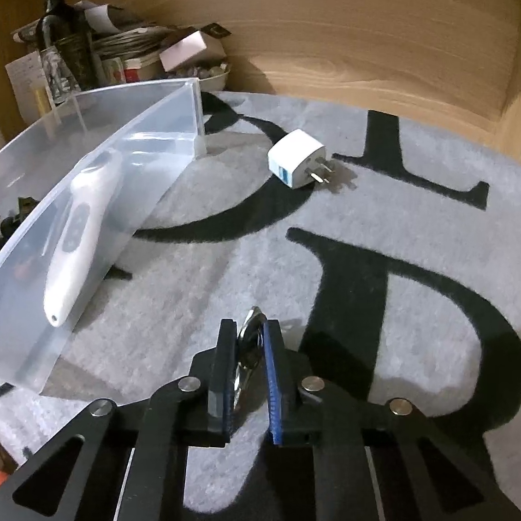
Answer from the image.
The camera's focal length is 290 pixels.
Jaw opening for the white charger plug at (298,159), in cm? It measures about 4.9 centimetres.
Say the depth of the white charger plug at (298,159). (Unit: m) The camera is 0.199 metres from the white charger plug at (298,159).
